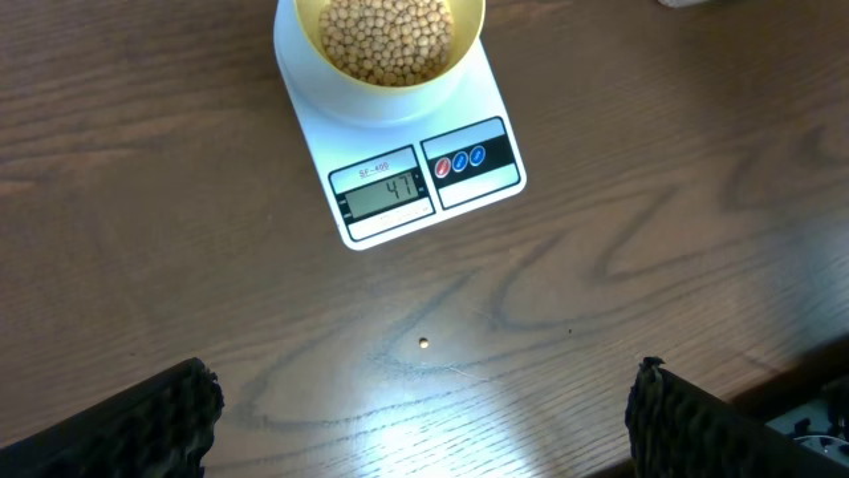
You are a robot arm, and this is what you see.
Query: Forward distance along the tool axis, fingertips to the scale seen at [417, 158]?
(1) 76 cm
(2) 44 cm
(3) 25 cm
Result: (3)
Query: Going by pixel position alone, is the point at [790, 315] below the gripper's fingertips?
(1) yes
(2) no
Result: (2)
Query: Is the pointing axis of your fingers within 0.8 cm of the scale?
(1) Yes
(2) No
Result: (2)
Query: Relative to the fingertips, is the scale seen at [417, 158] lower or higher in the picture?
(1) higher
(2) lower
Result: (1)
